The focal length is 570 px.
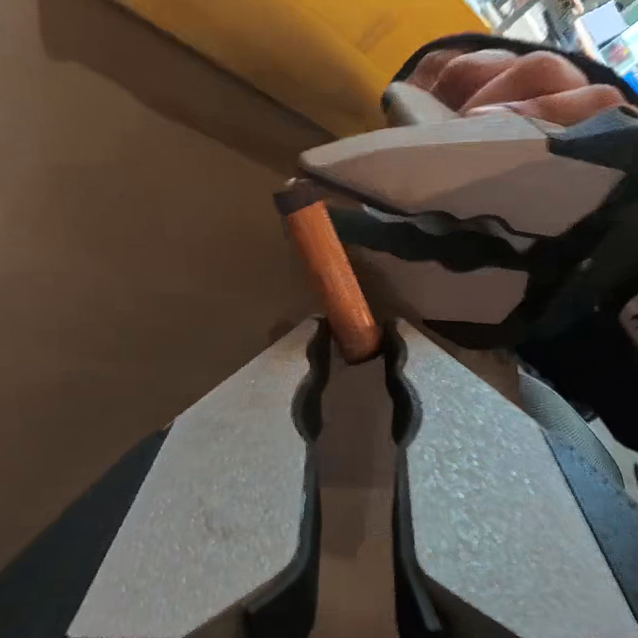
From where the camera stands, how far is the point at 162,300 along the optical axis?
0.198 meters

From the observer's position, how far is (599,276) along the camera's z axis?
0.205m

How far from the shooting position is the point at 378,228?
150 mm

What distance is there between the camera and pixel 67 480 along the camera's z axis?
14.5 cm

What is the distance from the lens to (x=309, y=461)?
8.7 cm

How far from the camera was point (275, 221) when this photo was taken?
10.50 inches
